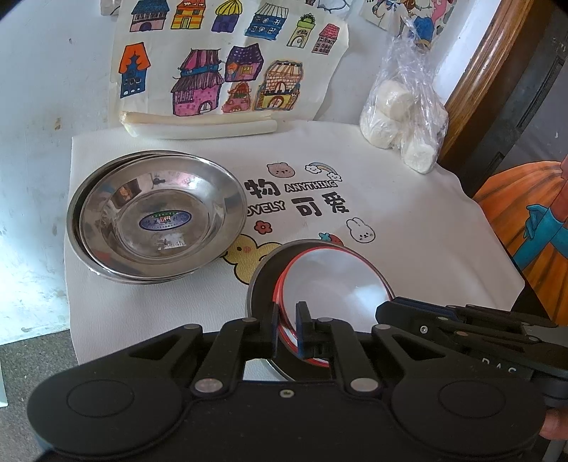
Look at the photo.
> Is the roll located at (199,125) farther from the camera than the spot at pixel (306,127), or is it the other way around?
The spot at pixel (306,127).
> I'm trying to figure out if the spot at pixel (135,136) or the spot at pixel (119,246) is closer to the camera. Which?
The spot at pixel (119,246).
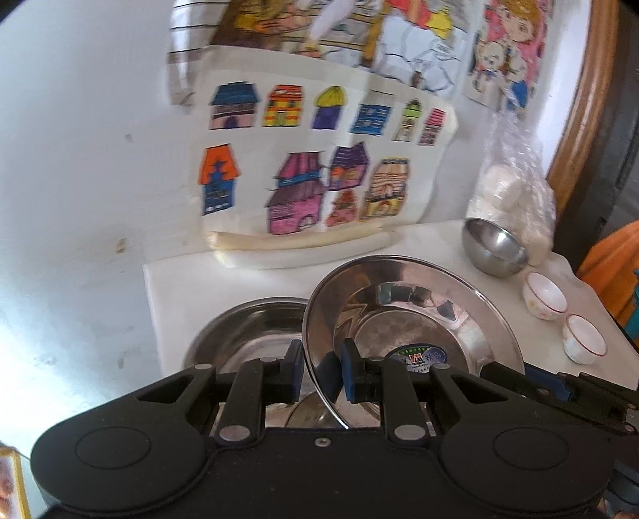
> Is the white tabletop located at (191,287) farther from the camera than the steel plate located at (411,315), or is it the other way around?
The white tabletop.
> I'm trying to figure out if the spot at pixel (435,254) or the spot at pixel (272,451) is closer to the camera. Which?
The spot at pixel (272,451).
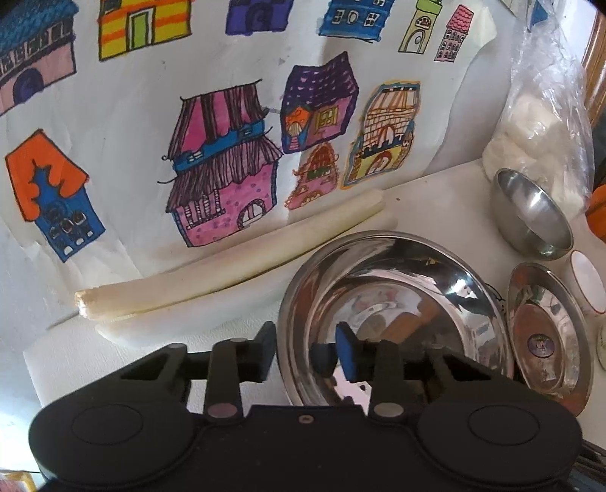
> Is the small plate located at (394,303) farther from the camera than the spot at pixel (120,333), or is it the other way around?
The small plate located at (394,303).
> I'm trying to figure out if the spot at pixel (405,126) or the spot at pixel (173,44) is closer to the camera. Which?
The spot at pixel (173,44).
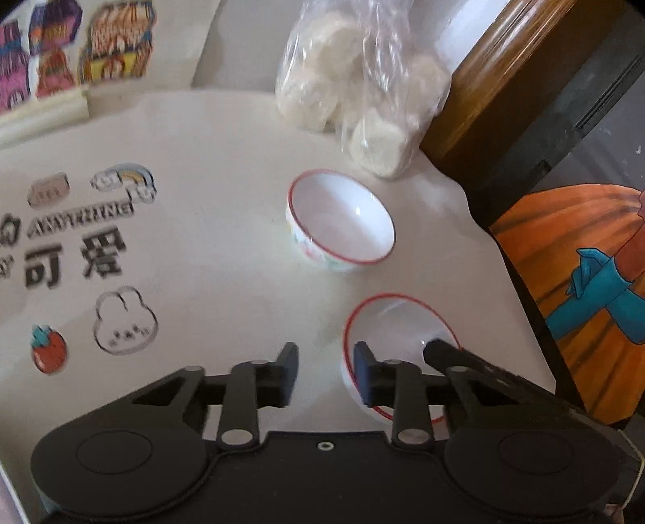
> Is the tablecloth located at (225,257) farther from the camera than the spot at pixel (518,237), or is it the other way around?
The spot at pixel (518,237).
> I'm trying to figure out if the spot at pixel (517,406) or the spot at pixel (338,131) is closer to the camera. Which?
The spot at pixel (517,406).
